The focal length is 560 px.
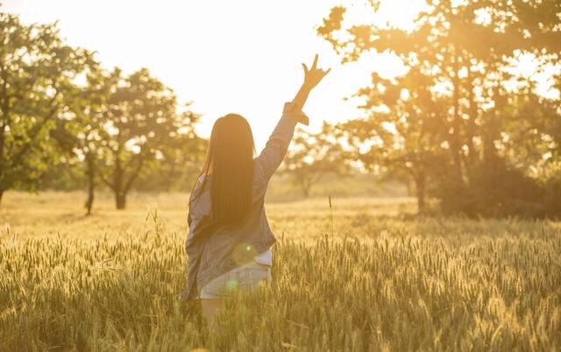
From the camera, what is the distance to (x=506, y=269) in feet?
15.7

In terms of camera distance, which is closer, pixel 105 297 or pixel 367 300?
pixel 367 300

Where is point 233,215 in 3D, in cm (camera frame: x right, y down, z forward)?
(-36, 31, 434)

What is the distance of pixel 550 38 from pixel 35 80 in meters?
21.4

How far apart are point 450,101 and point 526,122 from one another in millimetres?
3650

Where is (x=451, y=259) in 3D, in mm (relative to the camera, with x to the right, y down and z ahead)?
(1558, 761, 5082)

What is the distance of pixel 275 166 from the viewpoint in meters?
4.56

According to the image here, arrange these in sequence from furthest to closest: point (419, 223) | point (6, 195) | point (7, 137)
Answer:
1. point (6, 195)
2. point (7, 137)
3. point (419, 223)

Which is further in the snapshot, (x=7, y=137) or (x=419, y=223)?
(x=7, y=137)

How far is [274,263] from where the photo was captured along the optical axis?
6.07m

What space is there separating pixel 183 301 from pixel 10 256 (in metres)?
2.85

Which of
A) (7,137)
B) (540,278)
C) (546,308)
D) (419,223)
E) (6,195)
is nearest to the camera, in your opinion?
(546,308)

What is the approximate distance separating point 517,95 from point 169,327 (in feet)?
66.2

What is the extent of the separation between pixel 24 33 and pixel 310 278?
79.0ft

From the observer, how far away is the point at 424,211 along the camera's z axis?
26.8 meters

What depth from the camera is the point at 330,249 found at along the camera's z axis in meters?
5.86

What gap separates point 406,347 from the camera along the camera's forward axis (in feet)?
10.7

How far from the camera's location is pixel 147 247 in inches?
257

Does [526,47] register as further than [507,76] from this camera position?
No

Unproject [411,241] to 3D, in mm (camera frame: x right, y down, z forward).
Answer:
(1551, 773, 6617)

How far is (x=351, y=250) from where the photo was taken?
5.98m

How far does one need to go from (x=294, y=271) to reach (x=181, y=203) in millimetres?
55543

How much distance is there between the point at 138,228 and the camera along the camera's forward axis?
57.5ft
